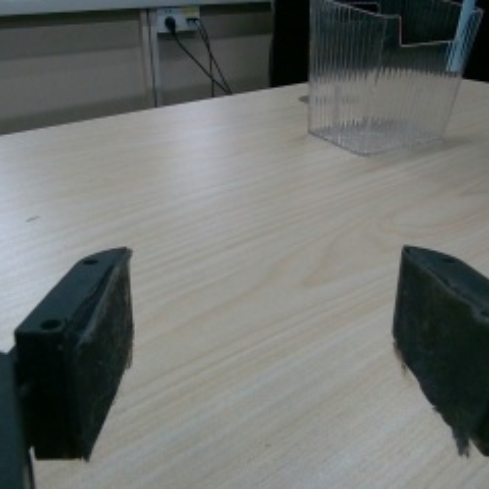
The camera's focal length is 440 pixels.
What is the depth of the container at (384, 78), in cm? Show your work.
Actual size ≈ 12.4 cm
Edge pixels: (308, 77), (461, 77)
Size in pixels = 461 - 308 = 153 px
Distance from the camera = focal length × actual size / size in pixels = 440 × 12.4 / 153 = 35.7 cm
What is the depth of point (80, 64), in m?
1.437
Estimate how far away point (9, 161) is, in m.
0.361
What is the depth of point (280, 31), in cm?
141.3
